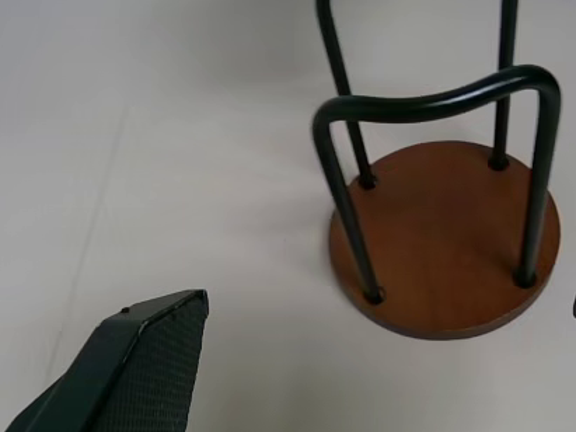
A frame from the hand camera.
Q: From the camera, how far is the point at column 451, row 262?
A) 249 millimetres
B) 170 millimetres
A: A
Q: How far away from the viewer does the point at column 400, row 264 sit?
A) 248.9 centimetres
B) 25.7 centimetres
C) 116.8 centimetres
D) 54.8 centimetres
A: B
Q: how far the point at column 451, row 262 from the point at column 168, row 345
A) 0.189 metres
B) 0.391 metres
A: A
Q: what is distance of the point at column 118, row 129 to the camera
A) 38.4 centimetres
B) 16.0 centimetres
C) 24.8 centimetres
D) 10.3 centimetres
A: A
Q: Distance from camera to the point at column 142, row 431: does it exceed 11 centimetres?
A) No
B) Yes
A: A
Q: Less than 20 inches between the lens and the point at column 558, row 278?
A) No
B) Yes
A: B
